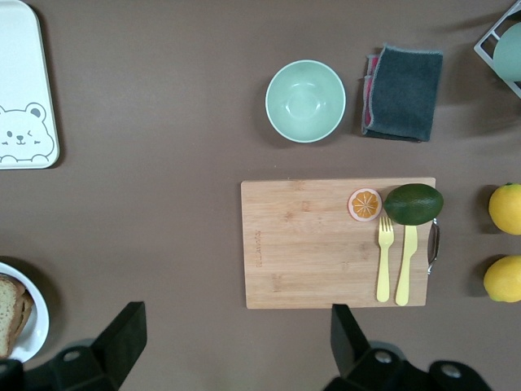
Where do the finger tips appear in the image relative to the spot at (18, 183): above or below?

The finger tips appear below the spot at (18, 183) in the image.

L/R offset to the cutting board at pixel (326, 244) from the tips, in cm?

Close to 12.7 centimetres right.

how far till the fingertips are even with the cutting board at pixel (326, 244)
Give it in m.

About 0.390 metres.

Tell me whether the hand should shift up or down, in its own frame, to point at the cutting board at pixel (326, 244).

You'd move down.

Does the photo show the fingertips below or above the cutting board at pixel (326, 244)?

In the photo, the fingertips are below the cutting board at pixel (326, 244).

